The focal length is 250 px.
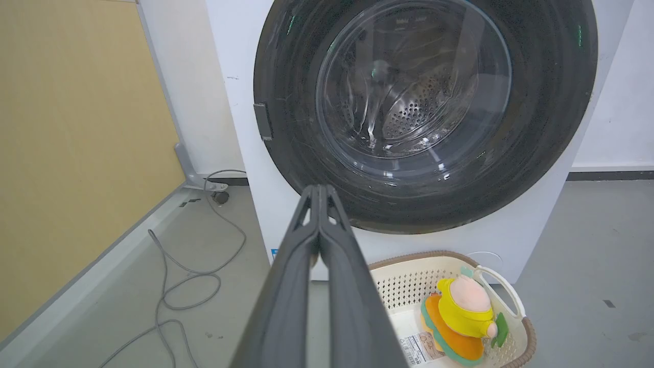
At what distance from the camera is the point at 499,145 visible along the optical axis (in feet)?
1.325

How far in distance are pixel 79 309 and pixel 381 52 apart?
1.019 m

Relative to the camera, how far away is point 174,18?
2.728 ft

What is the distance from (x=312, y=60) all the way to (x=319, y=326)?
1.862 feet

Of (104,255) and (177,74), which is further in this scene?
(177,74)

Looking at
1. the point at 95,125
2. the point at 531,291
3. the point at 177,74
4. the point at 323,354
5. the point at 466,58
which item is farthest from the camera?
the point at 177,74

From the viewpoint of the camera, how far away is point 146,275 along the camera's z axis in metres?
0.771

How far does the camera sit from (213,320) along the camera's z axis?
623 millimetres

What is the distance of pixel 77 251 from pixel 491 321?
1.034 m

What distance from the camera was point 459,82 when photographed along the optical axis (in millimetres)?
422

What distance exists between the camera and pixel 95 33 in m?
0.680

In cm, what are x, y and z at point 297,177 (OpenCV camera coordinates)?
(-5.1, 0.1, 46.2)

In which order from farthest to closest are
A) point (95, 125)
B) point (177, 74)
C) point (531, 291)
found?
point (177, 74) → point (95, 125) → point (531, 291)

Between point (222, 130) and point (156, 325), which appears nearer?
point (156, 325)

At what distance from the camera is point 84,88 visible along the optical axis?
2.190ft

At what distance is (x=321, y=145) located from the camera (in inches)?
18.14

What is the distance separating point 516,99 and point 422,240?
0.323 m

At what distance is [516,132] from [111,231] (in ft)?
3.586

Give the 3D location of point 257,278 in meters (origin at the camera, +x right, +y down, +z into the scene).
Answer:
(-0.195, 0.293, 0.718)

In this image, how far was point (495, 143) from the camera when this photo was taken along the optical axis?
41.0cm

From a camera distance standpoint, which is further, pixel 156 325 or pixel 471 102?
pixel 156 325

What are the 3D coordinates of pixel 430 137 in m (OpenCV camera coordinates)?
(0.200, -0.075, 0.475)

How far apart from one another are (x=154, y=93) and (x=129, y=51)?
6.25 inches
